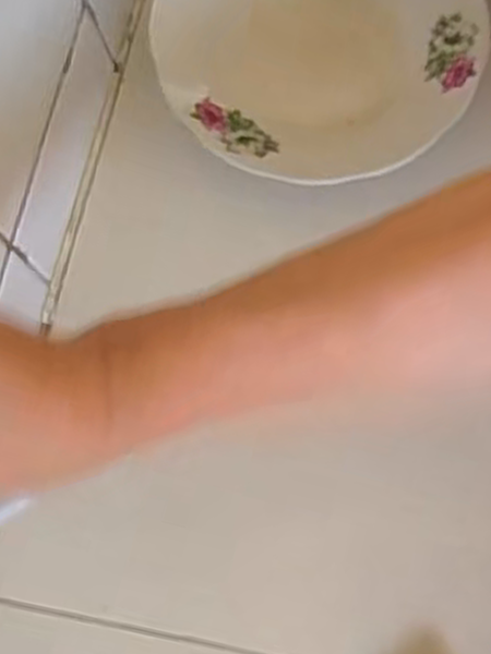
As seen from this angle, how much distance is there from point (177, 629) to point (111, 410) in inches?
8.08

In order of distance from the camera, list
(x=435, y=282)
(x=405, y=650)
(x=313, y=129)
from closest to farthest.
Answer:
(x=435, y=282) → (x=405, y=650) → (x=313, y=129)

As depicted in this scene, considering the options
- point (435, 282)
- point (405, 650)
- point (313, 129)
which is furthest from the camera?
point (313, 129)

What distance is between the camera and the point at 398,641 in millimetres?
458

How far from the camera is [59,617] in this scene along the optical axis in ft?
1.60

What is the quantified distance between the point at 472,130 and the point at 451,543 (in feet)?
1.12

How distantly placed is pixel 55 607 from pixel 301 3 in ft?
1.31

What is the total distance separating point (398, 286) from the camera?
0.32 m

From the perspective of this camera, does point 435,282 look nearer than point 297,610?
Yes

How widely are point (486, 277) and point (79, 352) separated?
0.494 feet

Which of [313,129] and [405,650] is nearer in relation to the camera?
[405,650]

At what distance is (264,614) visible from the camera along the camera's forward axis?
481mm

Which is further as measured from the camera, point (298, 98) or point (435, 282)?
point (298, 98)

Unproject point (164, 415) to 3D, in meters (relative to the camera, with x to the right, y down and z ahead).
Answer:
(-0.029, 0.035, 0.330)

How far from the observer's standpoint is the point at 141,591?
0.49 m

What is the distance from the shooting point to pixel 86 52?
1.844 ft

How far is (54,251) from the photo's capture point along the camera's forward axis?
0.54 meters

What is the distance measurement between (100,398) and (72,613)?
0.717ft

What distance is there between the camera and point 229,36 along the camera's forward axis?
56.9 centimetres

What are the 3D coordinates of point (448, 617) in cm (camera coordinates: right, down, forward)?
(11.4, 16.4, 46.0)

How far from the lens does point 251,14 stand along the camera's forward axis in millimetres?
575

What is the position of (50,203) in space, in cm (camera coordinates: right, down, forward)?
(-11.1, -6.9, 54.4)

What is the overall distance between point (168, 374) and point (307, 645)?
0.22 meters
